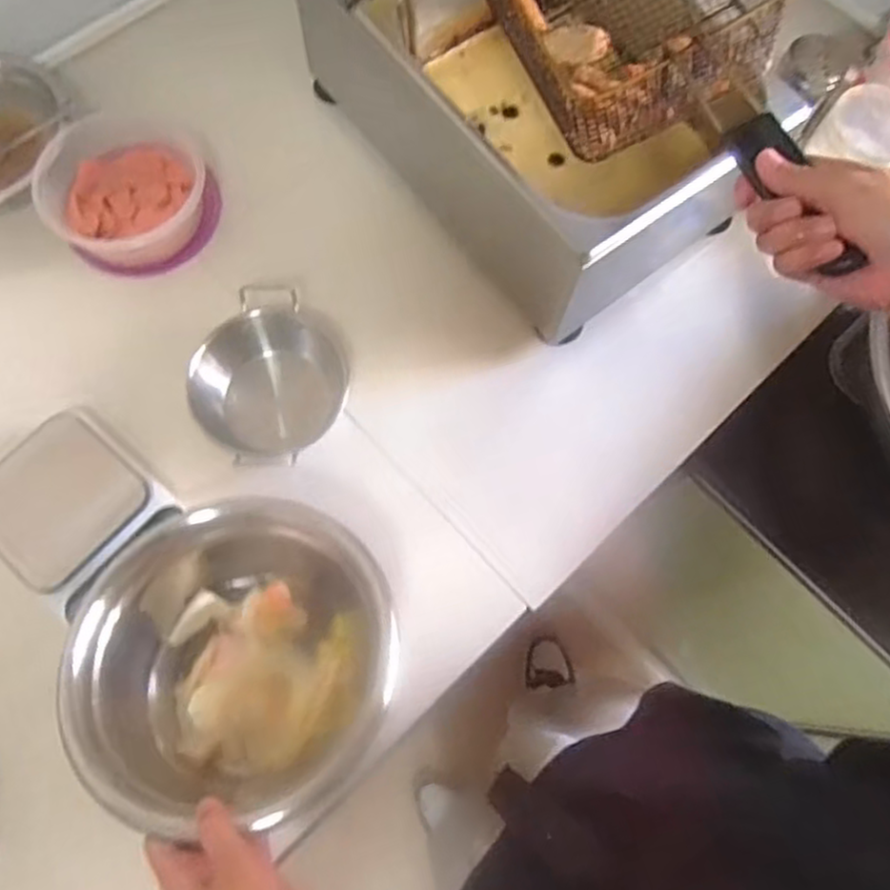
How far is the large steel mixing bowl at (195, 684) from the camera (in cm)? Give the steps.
Edge pixels: (253, 499), (253, 831)
Actual size ≈ 24.6 cm
Size in pixels = 831 - 499 = 332 px
Focal length ≈ 750 px
Distance = focal length * actual size / size in pixels = 750 * 24.6 / 332 = 55.6 cm
